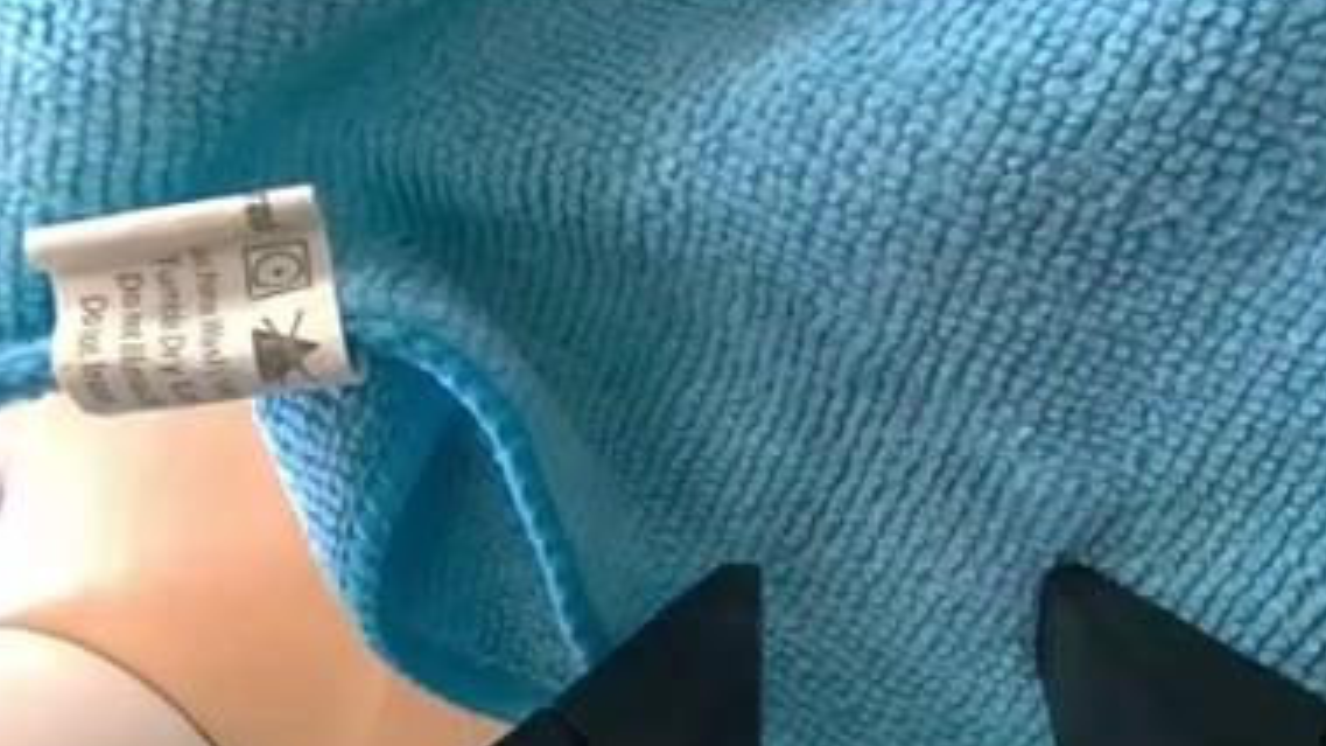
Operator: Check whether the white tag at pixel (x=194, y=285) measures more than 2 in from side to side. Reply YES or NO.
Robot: NO
